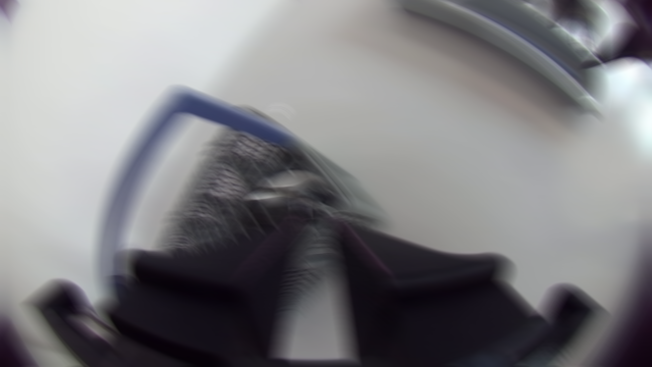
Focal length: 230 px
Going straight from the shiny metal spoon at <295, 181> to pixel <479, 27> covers 281 mm.
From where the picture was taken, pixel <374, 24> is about 321 mm away.
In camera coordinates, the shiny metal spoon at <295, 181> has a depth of 151 mm.
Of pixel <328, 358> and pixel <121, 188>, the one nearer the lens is pixel <121, 188>.
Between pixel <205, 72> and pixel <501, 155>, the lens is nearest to pixel <501, 155>.
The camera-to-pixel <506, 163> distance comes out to 177 mm.
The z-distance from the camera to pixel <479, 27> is 190 mm.
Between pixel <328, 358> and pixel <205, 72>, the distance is 621 mm.
